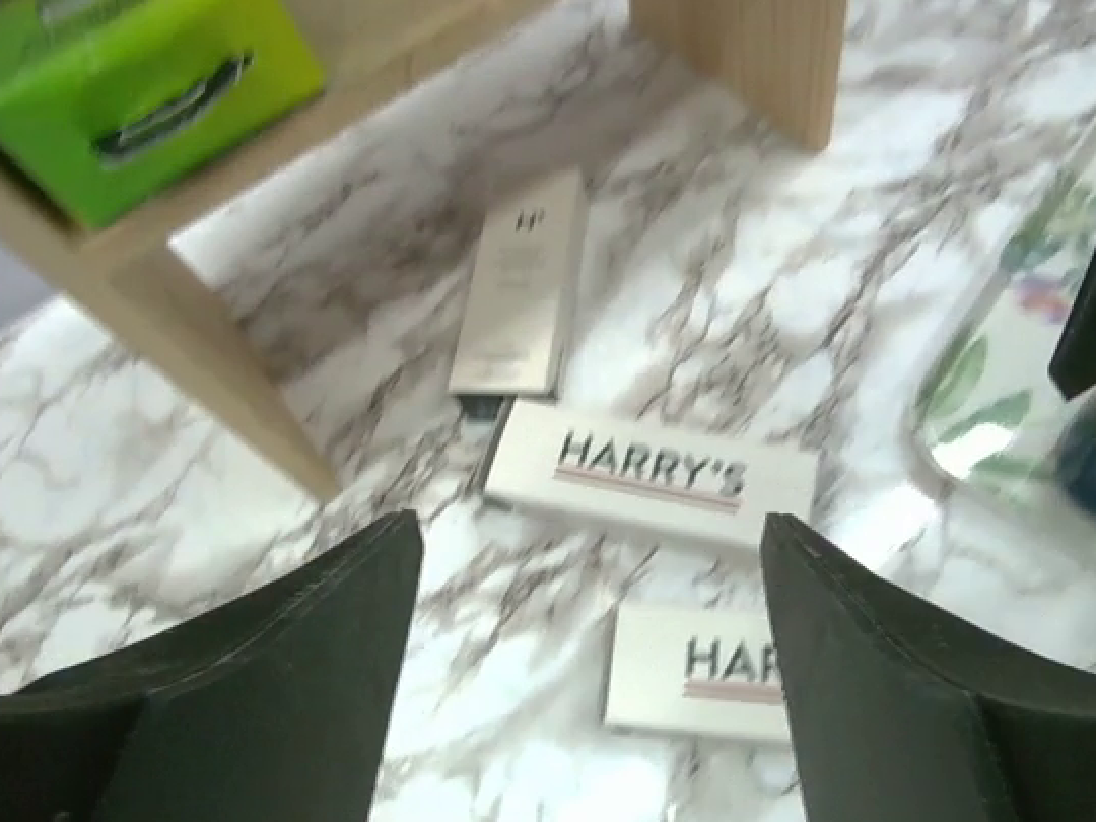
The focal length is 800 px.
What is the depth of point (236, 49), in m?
0.26
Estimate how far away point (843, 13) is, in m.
0.45
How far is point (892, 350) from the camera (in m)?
0.46
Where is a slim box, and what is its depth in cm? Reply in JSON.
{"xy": [693, 670], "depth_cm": 35.9}
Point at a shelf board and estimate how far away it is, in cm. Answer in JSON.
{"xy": [386, 7], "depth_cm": 31.1}
